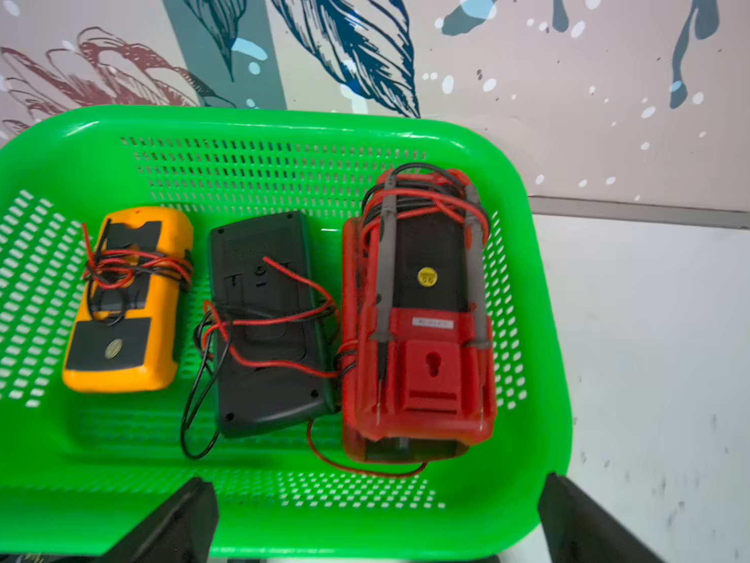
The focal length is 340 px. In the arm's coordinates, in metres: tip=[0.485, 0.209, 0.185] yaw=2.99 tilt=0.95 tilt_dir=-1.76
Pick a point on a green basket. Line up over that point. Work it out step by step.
Green basket: at (256, 117)
Spot straight below the gripper: (366, 493)
Offset right in the image ≈ -0.092 m
Offset up in the image ≈ 0.238 m
Image right, in the arm's axes = (cos(yaw), sin(yaw)) = (cos(2.99), sin(2.99)) = (-0.989, 0.151)
Image up, in the arm's axes = (-sin(yaw), cos(yaw)) = (-0.151, -0.989)
Move = offset right · image right + offset up · image up = -0.092 · (-0.989, 0.151) + 0.238 · (-0.151, -0.989) = (0.055, -0.249) m
Goal = tip + move = (0.485, 0.209) + (0.055, -0.249) = (0.540, -0.040) m
Length of the move = √(0.055² + (-0.249)²) = 0.255 m
Lined up already (within 0.02 m)? 0.255 ≥ 0.02, so no
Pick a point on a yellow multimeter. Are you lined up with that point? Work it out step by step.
Yellow multimeter: at (125, 309)
Spot straight below the gripper: (366, 493)
Offset right in the image ≈ -0.178 m
Offset up in the image ≈ 0.107 m
Image right, in the arm's axes = (cos(yaw), sin(yaw)) = (cos(2.99), sin(2.99)) = (-0.989, 0.151)
Image up, in the arm's axes = (-sin(yaw), cos(yaw)) = (-0.151, -0.989)
Move = offset right · image right + offset up · image up = -0.178 · (-0.989, 0.151) + 0.107 · (-0.151, -0.989) = (0.160, -0.133) m
Goal = tip + move = (0.485, 0.209) + (0.160, -0.133) = (0.645, 0.076) m
Length of the move = √(0.160² + (-0.133)²) = 0.208 m
Lined up (within 0.02 m)? 0.208 ≥ 0.02, so no
